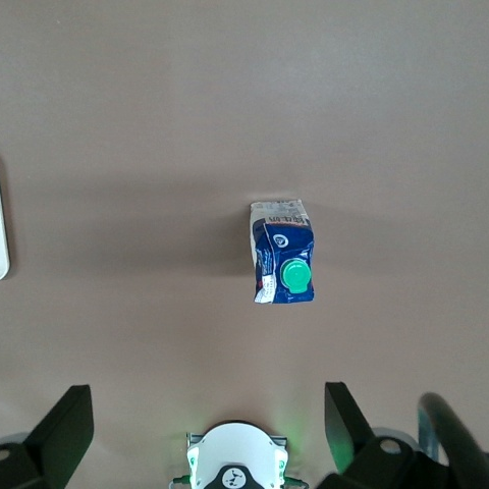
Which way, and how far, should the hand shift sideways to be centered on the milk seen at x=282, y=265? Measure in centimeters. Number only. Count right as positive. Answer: 6.4
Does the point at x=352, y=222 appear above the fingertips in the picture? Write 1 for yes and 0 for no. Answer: 1
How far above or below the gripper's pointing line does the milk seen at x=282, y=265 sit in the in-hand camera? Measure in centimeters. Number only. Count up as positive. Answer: 1.0
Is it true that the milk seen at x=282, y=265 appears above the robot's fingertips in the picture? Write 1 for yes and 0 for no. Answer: 1
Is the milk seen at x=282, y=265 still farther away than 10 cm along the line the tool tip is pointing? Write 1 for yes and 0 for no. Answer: 1
